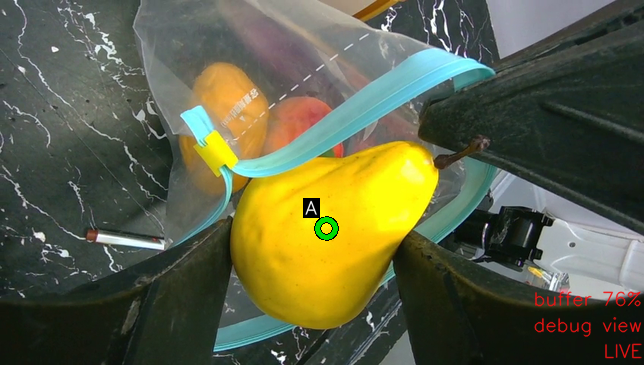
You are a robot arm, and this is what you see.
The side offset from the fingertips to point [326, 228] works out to 0.6 centimetres to the right.
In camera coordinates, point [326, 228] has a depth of 11.4 centimetres.
